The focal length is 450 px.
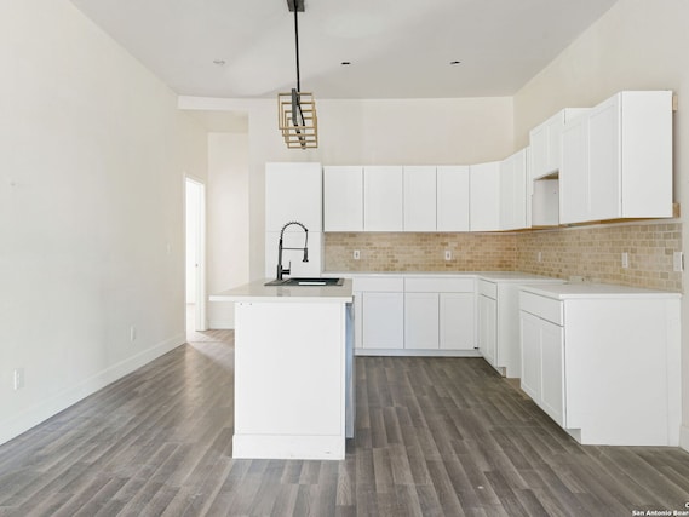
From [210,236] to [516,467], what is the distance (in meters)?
5.39

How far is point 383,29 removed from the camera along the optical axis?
3.76 m

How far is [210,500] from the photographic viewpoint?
212 cm

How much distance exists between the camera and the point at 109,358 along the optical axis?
399 centimetres

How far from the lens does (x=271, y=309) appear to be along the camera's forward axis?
2.59 m

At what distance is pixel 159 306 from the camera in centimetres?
502

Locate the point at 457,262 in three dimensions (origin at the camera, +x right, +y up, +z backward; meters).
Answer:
(1.39, -0.04, -5.52)

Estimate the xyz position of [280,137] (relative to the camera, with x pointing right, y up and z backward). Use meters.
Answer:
(-0.80, 1.51, -5.61)

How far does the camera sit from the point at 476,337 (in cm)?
485

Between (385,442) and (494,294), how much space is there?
6.84ft

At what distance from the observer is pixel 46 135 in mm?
3193

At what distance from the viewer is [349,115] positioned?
18.2 feet

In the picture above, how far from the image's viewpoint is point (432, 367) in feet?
15.0

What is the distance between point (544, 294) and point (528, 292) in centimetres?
32

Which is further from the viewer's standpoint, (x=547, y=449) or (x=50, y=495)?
(x=547, y=449)

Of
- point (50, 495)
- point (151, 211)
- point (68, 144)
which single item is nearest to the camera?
point (50, 495)

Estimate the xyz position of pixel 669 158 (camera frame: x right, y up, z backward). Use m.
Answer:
(1.92, 0.60, -2.65)

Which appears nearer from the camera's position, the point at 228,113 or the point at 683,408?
the point at 683,408

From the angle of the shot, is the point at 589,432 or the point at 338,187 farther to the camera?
the point at 338,187

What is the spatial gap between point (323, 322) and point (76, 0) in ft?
10.2

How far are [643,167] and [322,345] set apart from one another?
2165 mm

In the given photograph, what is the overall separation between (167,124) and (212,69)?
38.6 inches

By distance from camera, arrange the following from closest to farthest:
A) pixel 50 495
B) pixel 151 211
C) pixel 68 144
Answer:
pixel 50 495 < pixel 68 144 < pixel 151 211
